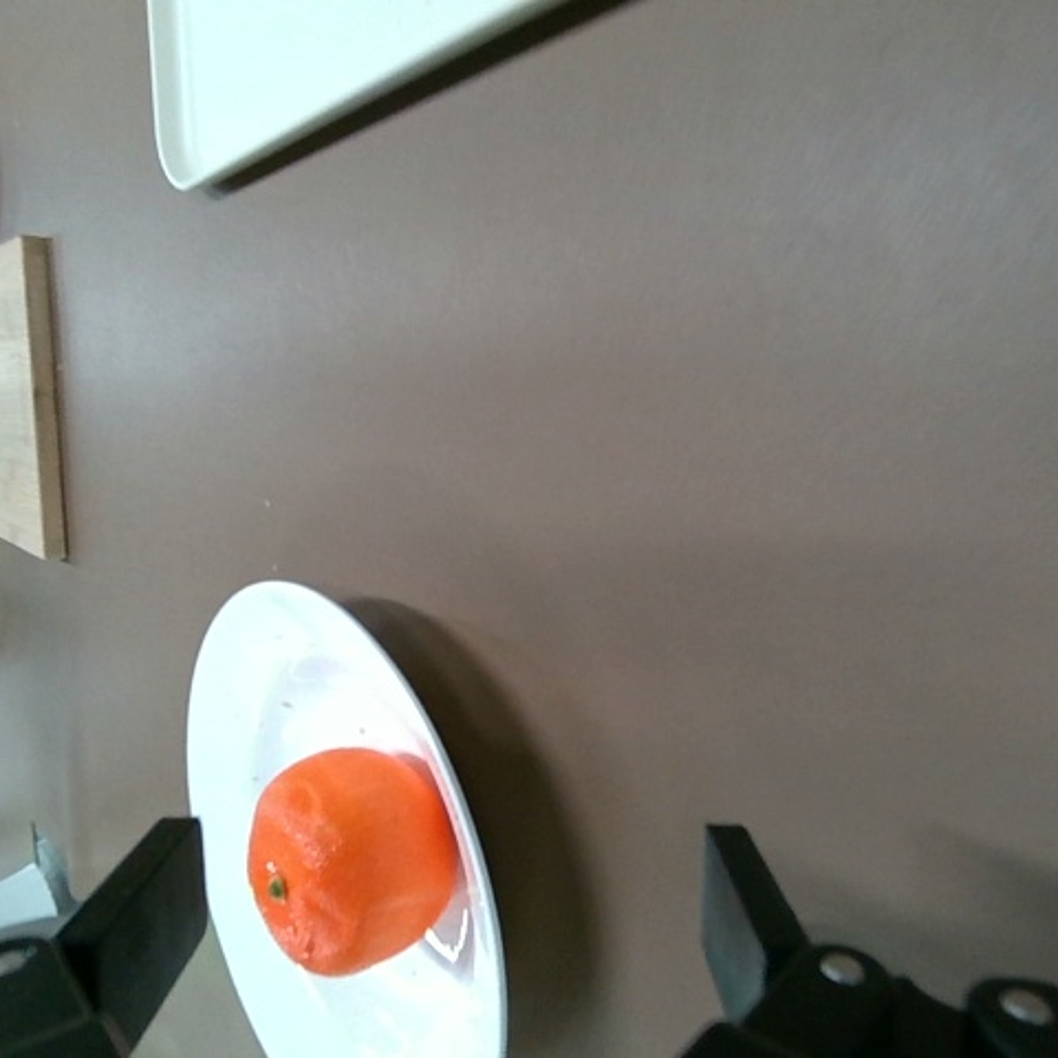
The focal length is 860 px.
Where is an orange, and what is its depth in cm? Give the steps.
Pixel: (351, 847)
Edges: (306, 758), (395, 953)
Size in the image = √((395 - 306)² + (953 - 758)²) = 214 px
Real size ≈ 7.0 cm
Distance from the camera = focal length × real size / size in the image = 860 × 7.0 / 214 = 28.1 cm
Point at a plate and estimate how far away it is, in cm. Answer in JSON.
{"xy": [294, 682], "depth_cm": 36.5}
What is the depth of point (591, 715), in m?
0.26
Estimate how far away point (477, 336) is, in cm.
27.8
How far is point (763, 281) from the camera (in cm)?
20.1
